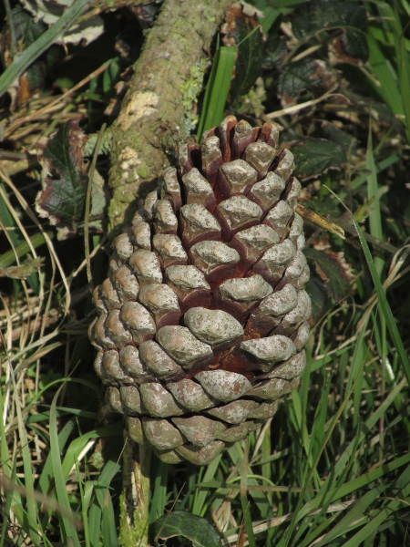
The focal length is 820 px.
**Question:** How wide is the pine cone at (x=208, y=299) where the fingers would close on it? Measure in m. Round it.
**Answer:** roughly 0.06 m

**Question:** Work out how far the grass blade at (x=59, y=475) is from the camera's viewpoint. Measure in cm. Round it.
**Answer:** Its depth is about 26 cm.

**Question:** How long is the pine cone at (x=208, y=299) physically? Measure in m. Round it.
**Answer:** That's around 0.10 m.

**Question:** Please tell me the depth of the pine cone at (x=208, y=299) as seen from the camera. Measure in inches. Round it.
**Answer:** Depth: 10 in.

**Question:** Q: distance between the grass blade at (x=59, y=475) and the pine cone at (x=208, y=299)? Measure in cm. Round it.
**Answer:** Just about 8 cm.

